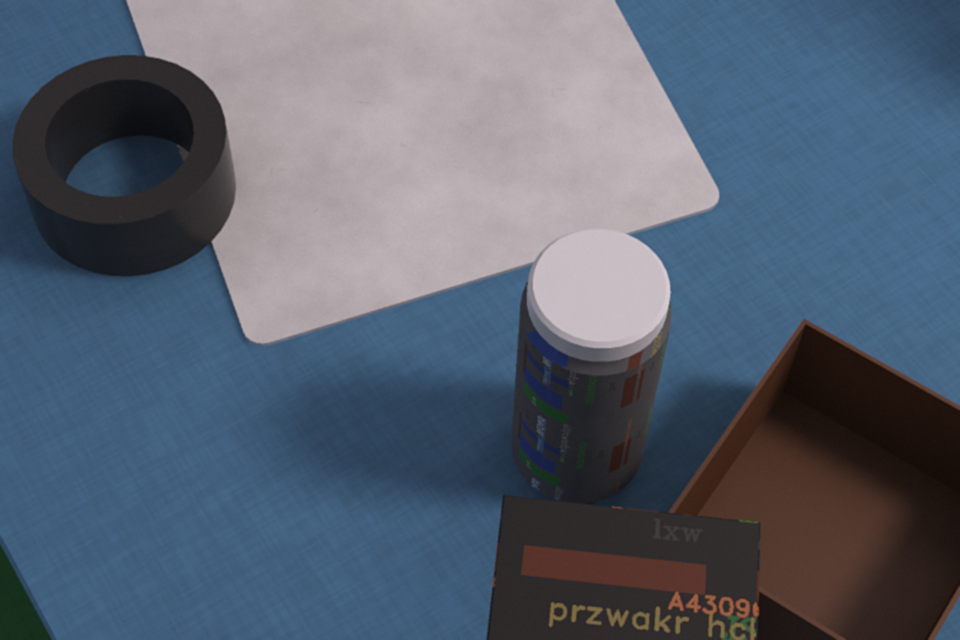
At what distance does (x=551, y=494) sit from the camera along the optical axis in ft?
2.696

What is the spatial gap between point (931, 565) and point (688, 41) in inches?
13.39

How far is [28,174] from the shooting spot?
866 mm

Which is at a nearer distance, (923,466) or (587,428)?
(587,428)

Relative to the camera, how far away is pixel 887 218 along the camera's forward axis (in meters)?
0.922

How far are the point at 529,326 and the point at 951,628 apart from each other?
25.5cm

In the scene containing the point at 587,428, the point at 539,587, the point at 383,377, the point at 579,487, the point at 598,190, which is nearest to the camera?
the point at 539,587

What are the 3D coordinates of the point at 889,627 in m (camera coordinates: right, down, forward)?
(0.191, 0.143, 0.796)

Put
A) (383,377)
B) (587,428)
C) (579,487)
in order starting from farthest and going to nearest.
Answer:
1. (383,377)
2. (579,487)
3. (587,428)

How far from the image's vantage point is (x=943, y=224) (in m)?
0.921

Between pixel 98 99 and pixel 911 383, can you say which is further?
pixel 98 99

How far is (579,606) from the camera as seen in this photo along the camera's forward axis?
60.9 centimetres

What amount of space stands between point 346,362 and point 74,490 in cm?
14.8

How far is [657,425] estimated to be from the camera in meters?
0.854

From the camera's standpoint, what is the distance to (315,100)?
3.133 feet

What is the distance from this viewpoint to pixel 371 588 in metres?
0.805

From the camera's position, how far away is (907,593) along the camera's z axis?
805mm

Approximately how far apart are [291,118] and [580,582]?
41.7 centimetres

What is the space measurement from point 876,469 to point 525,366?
0.204 metres

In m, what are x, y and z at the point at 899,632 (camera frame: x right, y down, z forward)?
(0.195, 0.145, 0.795)

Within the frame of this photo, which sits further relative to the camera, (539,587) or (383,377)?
(383,377)

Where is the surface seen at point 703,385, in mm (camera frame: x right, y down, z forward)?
(113, 33, 866)

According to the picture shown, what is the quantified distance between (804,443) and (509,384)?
150 mm
